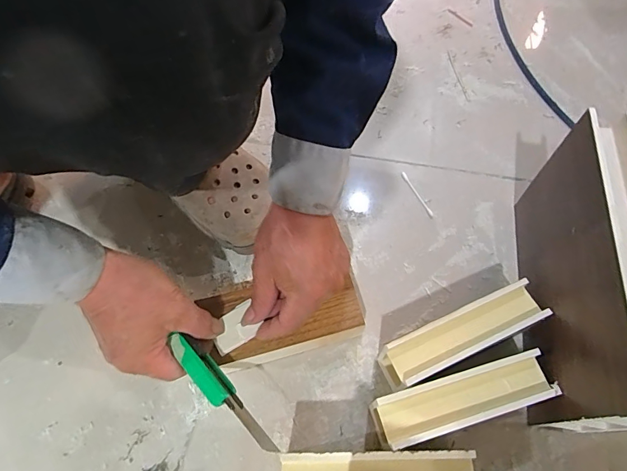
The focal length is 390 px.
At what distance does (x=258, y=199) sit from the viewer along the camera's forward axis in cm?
46.1

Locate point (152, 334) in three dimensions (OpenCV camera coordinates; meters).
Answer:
(-0.126, 0.078, 0.317)

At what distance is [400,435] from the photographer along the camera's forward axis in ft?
1.057

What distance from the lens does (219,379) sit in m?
0.338

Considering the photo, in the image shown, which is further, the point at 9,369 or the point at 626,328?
the point at 9,369

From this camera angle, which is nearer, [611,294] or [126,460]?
[611,294]

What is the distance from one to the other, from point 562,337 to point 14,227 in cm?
44.0

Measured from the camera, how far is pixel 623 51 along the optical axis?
2.085 feet

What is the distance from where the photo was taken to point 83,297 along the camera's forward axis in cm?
29.7

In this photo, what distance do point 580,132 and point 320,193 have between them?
26.1 cm

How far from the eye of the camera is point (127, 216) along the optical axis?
50.0 centimetres

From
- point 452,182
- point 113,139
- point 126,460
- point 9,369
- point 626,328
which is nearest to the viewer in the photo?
point 113,139

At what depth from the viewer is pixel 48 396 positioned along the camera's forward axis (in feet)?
1.332

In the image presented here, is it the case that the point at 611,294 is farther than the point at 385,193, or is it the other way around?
the point at 385,193

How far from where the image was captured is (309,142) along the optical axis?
0.316 meters

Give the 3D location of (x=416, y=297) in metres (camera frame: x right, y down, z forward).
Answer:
(0.120, 0.071, 0.445)

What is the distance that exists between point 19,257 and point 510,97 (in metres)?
0.632

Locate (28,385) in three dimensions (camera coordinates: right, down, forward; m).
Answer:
(-0.285, 0.150, 0.411)

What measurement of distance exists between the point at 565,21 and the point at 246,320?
0.738m

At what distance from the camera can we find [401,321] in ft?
1.410

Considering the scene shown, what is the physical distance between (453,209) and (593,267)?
19.9cm

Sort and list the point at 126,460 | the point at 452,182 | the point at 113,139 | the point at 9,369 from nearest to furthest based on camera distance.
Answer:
1. the point at 113,139
2. the point at 126,460
3. the point at 9,369
4. the point at 452,182

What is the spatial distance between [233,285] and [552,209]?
0.359 m
